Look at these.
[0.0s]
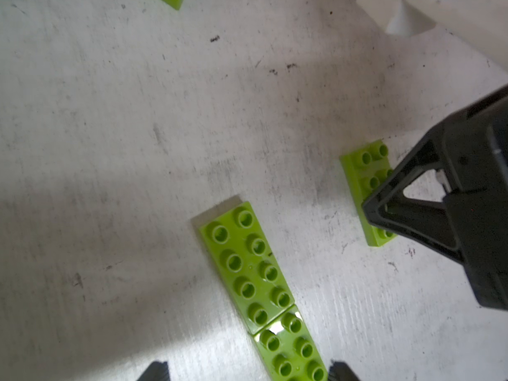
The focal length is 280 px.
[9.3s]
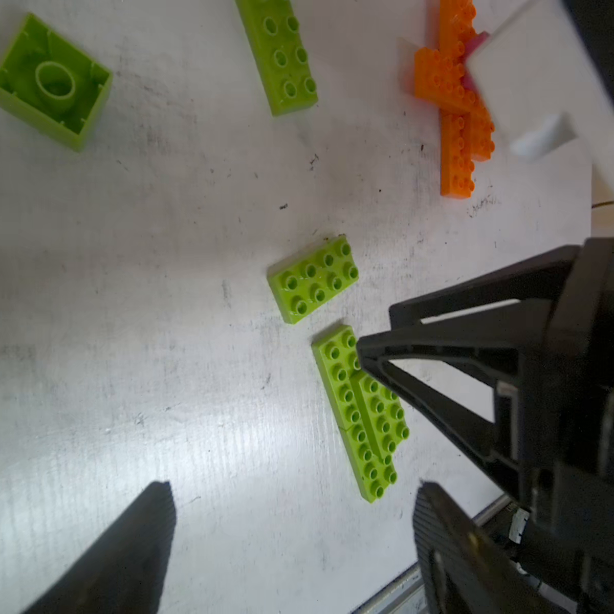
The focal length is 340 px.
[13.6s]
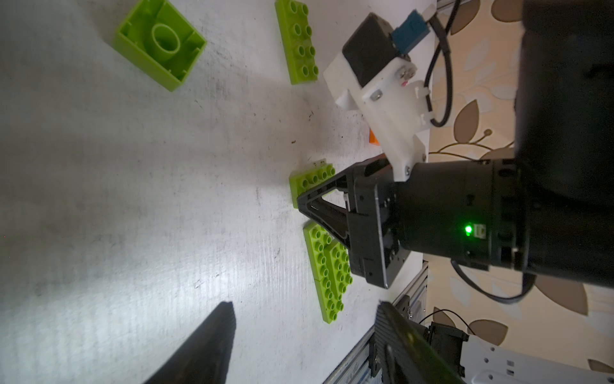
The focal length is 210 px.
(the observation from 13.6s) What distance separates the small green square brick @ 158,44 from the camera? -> 11.6 cm
